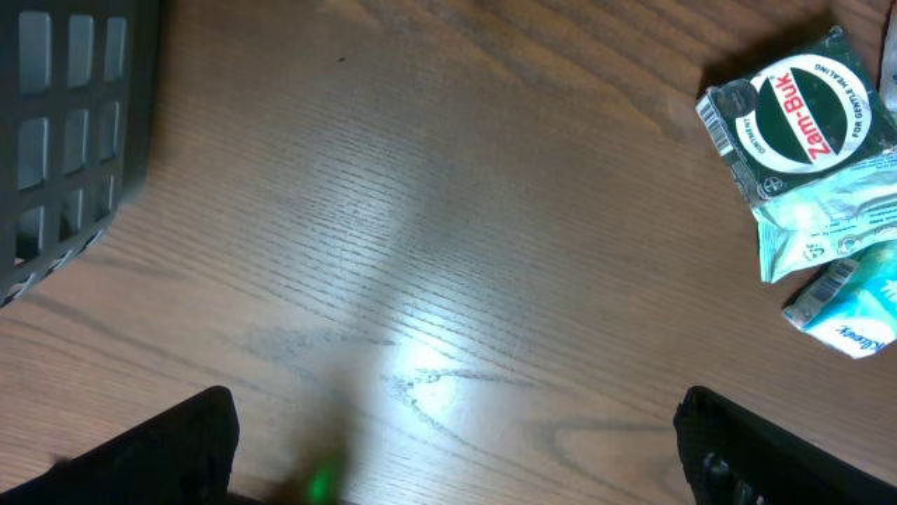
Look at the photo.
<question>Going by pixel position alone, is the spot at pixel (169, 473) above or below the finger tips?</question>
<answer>Below</answer>
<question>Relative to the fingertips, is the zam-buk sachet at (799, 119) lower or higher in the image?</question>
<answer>Higher</answer>
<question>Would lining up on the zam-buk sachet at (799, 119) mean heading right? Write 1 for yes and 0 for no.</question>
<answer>1</answer>
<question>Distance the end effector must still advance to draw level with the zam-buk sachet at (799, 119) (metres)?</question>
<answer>Around 0.149 m</answer>
